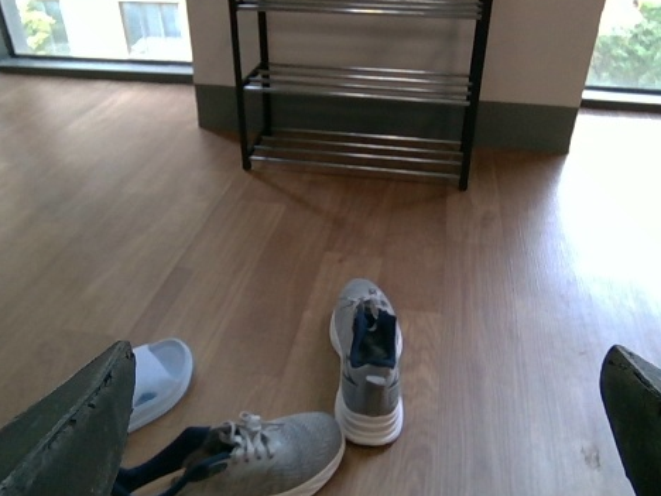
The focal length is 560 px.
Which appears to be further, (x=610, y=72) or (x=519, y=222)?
(x=610, y=72)

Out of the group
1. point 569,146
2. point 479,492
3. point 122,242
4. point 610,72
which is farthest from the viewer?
point 610,72

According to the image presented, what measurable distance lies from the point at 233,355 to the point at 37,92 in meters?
1.341

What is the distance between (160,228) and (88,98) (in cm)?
82.4

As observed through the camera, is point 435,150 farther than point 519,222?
Yes

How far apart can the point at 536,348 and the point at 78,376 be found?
2.659ft

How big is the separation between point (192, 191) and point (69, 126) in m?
0.539

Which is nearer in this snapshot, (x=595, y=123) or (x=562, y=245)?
(x=562, y=245)

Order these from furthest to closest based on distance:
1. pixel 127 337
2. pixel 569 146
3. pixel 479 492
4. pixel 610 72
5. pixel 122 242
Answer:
pixel 610 72
pixel 569 146
pixel 122 242
pixel 127 337
pixel 479 492

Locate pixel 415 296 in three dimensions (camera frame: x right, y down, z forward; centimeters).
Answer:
(13.7, 7.7, 90.9)

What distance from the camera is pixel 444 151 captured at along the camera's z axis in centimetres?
135.8

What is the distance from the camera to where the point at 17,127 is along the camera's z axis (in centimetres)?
147.1

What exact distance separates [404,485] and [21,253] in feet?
2.559

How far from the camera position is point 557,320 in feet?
2.829

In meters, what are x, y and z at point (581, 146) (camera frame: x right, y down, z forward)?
(0.628, -0.255, 1.407)

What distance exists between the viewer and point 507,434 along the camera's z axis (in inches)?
27.44

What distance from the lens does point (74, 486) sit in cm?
8.0

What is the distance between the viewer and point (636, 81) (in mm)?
1682

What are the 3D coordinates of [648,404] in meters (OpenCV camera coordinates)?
(0.049, 0.024, 0.087)

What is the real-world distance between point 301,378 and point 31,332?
419 millimetres

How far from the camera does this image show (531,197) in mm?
1182

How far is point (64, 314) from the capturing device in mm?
875

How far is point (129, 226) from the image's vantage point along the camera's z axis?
107.8cm
